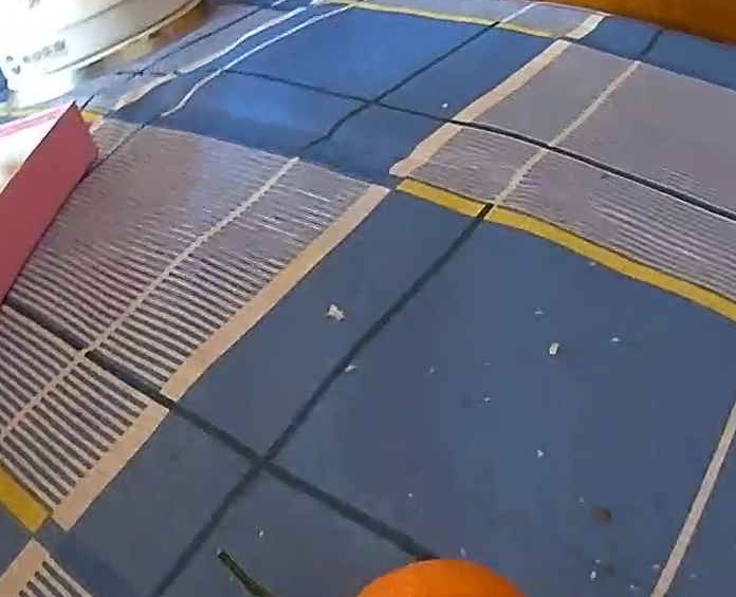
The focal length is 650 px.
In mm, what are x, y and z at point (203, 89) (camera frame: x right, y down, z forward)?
(-83, -111, 314)

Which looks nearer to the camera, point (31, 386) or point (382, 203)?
point (31, 386)

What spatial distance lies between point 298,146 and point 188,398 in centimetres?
12.4

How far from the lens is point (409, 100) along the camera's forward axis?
275 millimetres

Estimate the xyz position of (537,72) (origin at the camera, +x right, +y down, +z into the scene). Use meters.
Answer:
(0.074, -0.110, 0.286)

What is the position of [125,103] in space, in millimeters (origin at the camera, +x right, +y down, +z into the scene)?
(-129, -113, 325)

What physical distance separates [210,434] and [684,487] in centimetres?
11.9

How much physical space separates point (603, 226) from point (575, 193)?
19 millimetres

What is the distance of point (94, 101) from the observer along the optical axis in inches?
13.51

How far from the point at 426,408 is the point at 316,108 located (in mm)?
168

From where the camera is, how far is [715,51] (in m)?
0.300

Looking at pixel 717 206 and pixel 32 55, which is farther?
pixel 32 55

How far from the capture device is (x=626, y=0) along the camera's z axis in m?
0.360

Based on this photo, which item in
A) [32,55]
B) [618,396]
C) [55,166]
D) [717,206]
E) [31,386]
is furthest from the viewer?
[32,55]

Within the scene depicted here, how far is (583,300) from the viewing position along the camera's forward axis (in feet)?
0.591

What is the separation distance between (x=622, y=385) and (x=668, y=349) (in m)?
0.020

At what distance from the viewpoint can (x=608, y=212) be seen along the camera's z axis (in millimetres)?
207

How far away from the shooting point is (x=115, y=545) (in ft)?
0.468

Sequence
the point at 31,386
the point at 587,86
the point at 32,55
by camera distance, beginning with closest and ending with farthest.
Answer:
the point at 31,386 → the point at 587,86 → the point at 32,55

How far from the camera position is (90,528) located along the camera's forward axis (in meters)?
0.147

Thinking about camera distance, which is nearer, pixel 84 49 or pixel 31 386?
pixel 31 386

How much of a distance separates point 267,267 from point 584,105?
152mm

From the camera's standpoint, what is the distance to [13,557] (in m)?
0.143
